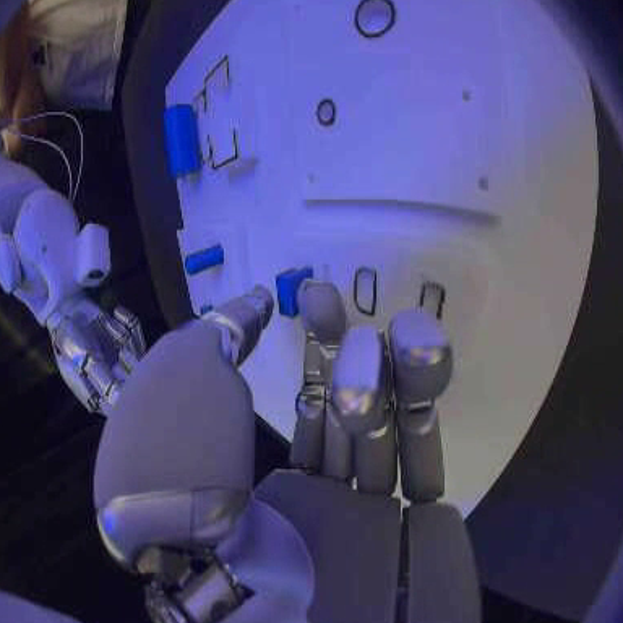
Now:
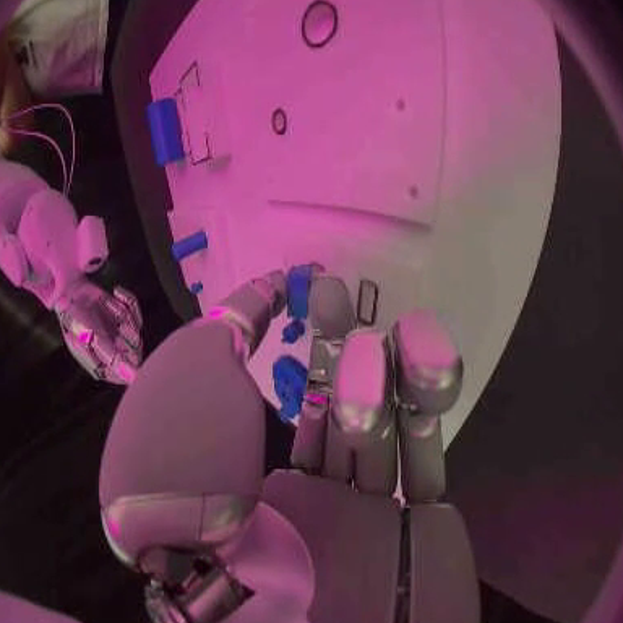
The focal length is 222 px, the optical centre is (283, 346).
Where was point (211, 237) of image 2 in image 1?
[227, 251]
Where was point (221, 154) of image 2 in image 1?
[246, 158]
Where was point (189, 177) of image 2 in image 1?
[203, 189]
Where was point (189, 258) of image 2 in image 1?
[200, 275]
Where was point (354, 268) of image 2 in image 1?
[413, 273]
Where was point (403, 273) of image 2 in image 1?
[469, 274]
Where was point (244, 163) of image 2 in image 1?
[276, 162]
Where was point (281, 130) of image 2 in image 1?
[328, 121]
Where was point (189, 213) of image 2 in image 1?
[200, 228]
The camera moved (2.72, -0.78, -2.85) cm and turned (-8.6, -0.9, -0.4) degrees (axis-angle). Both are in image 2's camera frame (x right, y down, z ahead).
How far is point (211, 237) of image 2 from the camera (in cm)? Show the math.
In image 1: (227, 251)
Lens distortion: too large to triangulate
Depth by eye ≈ 21.5 cm
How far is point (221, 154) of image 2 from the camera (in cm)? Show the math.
In image 1: (246, 158)
Lens distortion: too large to triangulate
Depth by eye ≈ 14.5 cm
